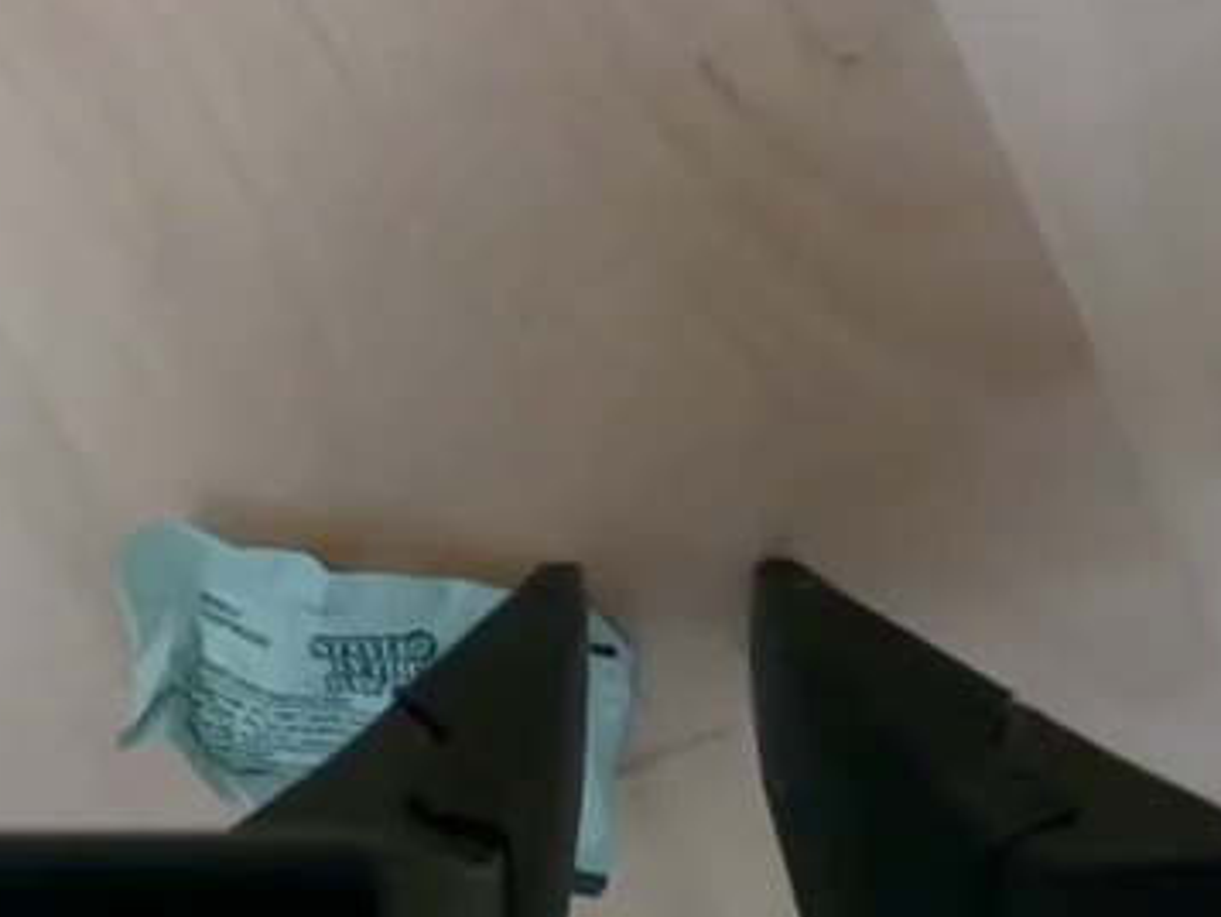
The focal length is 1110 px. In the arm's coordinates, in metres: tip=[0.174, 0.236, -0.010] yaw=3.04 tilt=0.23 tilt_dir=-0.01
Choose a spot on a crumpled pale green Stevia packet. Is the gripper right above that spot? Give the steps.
Crumpled pale green Stevia packet: at (295, 679)
Spot straight below the gripper: (666, 579)
Error right in the image: about -0.039 m
Error up in the image: about -0.013 m
Image right, in the arm's axes = (cos(yaw), sin(yaw)) = (cos(3.04), sin(3.04)) = (-0.995, 0.101)
Image up, in the arm's axes = (-sin(yaw), cos(yaw)) = (-0.101, -0.995)
Move = error right * image right + error up * image up = -0.039 * (-0.995, 0.101) + (-0.013) * (-0.101, -0.995) = (0.040, 0.009) m
Target = tip + move = (0.174, 0.236) + (0.040, 0.009) = (0.214, 0.245) m
Length of the move = sqrt(0.040^2 + 0.009^2) = 0.041 m
Lined up (within 0.02 m)? 0.041 >= 0.02, so no
